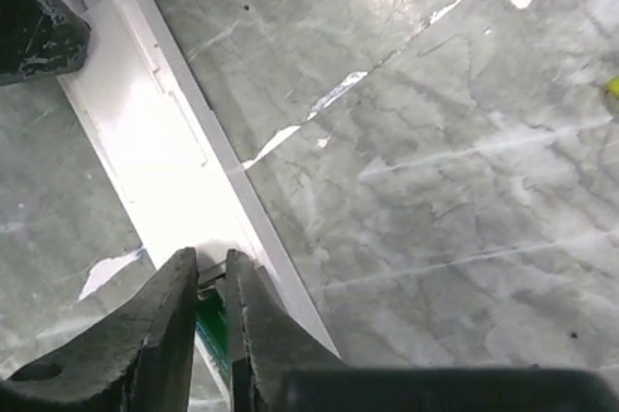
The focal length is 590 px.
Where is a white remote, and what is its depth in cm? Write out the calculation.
Location: (164, 123)
Edges: (118, 194), (227, 138)
Span in the image = √((227 − 118)² + (194 − 138)²) = 123 px
Real span ≈ 3.3 cm
Distance from the camera = focal length × real span / span in the image = 590 × 3.3 / 123 = 15.8 cm
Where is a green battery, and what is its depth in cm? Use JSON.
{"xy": [210, 333], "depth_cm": 15.4}
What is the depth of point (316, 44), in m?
0.160
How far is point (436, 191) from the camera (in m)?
0.158
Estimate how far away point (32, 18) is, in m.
0.130
